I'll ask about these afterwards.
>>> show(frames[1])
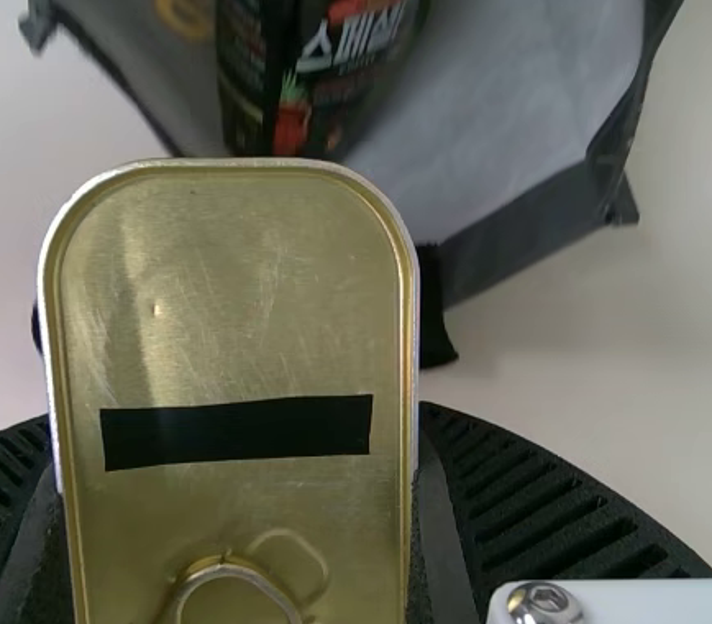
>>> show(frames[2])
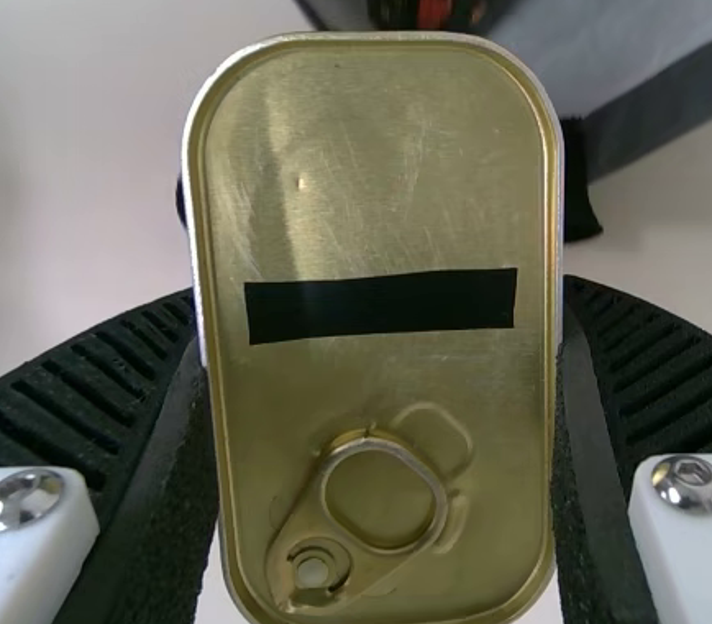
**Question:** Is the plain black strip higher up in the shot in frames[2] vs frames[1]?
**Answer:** Yes.

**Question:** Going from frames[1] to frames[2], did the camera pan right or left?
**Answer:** Left.

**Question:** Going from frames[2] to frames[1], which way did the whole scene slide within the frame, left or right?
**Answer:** Left.

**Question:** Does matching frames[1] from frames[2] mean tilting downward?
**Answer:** No.

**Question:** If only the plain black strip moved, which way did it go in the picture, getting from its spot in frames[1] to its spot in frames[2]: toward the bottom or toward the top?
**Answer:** Toward the top.

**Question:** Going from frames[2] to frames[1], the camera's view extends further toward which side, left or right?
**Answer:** Right.

